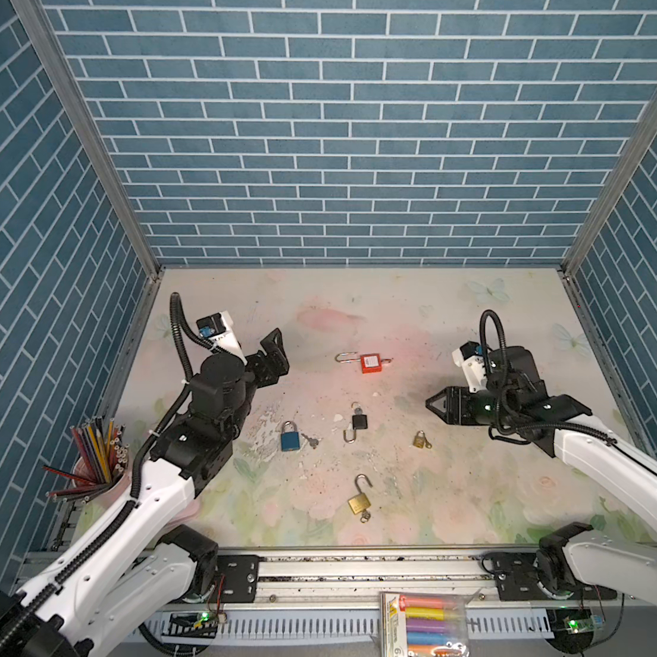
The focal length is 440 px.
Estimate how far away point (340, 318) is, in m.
1.133
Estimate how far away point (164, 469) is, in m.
0.530
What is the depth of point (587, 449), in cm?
54.7
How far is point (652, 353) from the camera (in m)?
0.954
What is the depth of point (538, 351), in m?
1.064
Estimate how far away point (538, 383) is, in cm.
66.7
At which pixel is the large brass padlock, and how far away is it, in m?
(359, 504), 0.840 m
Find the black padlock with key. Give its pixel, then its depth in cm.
(359, 420), 94.3 cm
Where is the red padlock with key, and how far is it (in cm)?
(370, 364), 101.4 cm
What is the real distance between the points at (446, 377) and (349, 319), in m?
0.282
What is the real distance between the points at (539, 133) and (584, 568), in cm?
83.9
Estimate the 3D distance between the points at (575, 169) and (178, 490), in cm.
105.8
